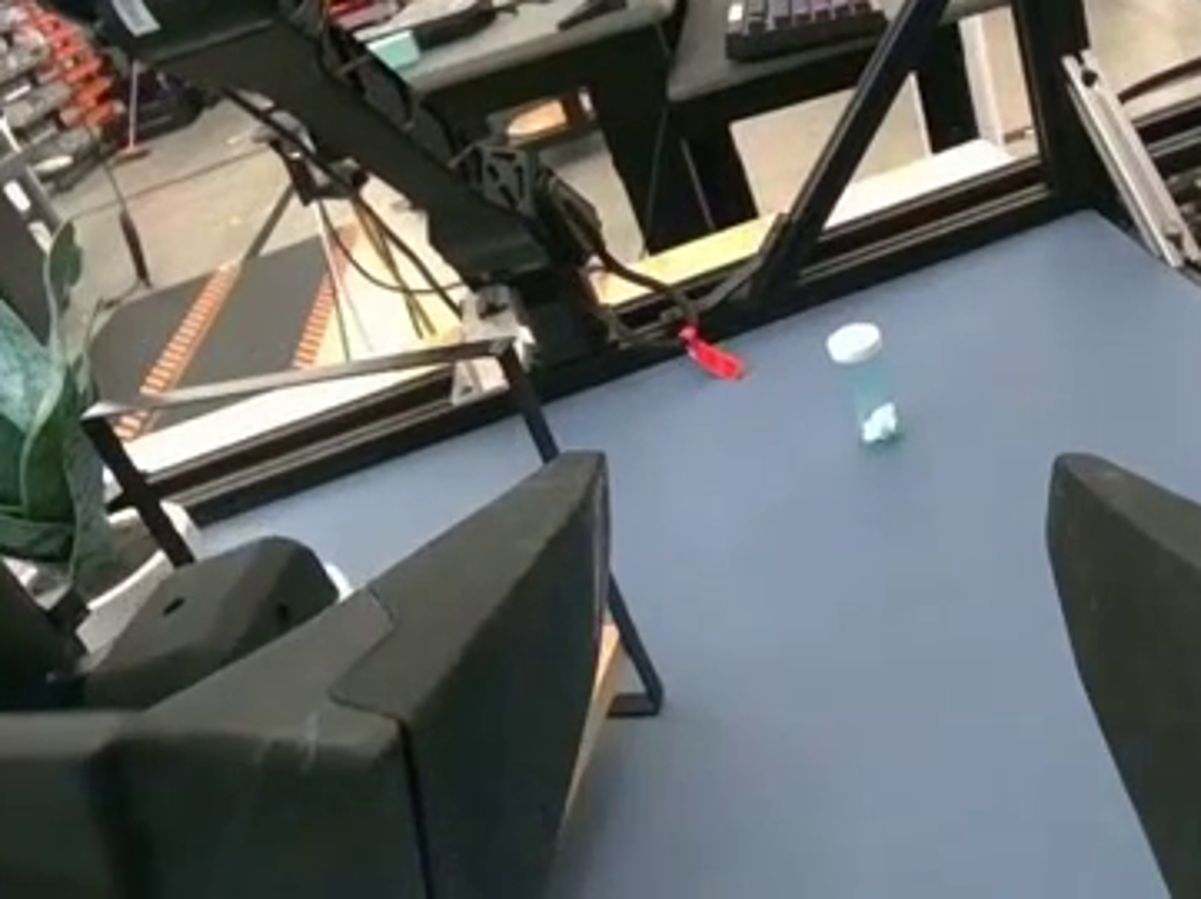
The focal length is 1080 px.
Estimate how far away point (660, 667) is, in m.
0.479
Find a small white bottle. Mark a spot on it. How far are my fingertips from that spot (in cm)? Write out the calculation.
Where the fingertips would meet: pixel (835, 497), depth ≈ 11.0 cm
Small white bottle: pixel (853, 344), depth ≈ 55.6 cm
Ahead = object depth − fingertip depth = 55.6 − 11.0 = 44.6 cm
Right of the fingertips ≈ 5.1 cm
Down from the fingertips ≈ -0.1 cm
Straight-line distance = √(ahead² + right² + down²) = √(44.6² + 5.1² + (-0.1)²) = 44.9 cm
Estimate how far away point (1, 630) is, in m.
0.278
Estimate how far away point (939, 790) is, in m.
0.386
